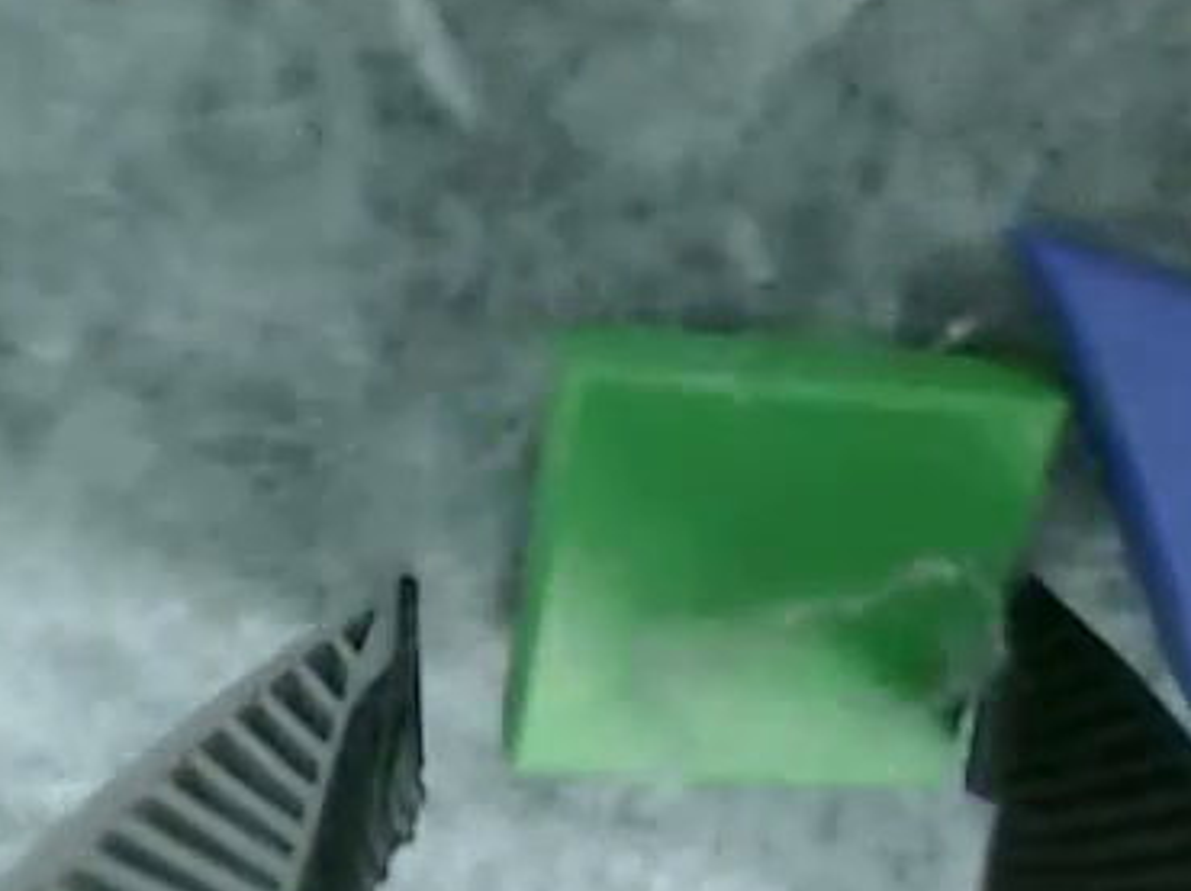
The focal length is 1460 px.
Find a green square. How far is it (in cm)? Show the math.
Position in the image: (783, 525)
Edge pixels: (530, 547), (1002, 581)
Apparent size = sqrt((1002 - 530)**2 + (581 - 547)**2) = 473 px
True size ~ 3.6 cm
Distance from the camera = focal length * true size / apparent size = 1460 * 3.6 / 473 = 11.1 cm
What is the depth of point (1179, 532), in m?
0.109
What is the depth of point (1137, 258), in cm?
10.8
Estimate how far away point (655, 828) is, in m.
0.137
